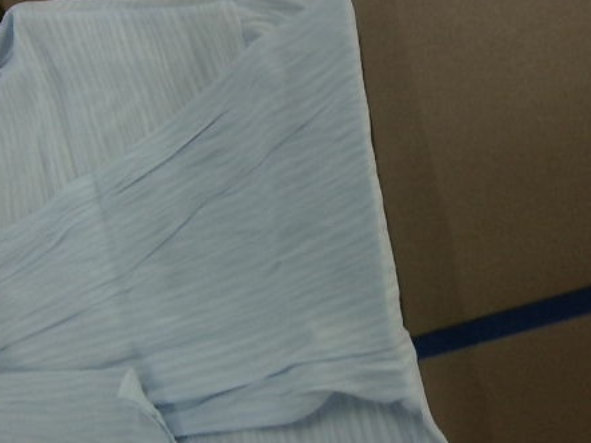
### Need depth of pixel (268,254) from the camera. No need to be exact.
The range from the camera to pixel (268,254) is 29 cm.

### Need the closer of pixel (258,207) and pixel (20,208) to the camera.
Looking at pixel (258,207) and pixel (20,208), the camera sits closer to pixel (258,207).

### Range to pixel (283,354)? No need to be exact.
Relative to the camera, pixel (283,354) sits at a depth of 28 cm.

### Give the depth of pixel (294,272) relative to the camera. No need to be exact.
From the viewpoint of this photo, pixel (294,272) is 28 cm away.

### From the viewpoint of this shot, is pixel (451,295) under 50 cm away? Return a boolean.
True

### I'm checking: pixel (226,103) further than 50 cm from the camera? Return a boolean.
False

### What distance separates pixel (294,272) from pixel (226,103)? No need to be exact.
The direct distance between pixel (294,272) and pixel (226,103) works out to 9 cm.

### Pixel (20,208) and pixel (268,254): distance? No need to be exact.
The segment joining pixel (20,208) and pixel (268,254) has a length of 16 cm.

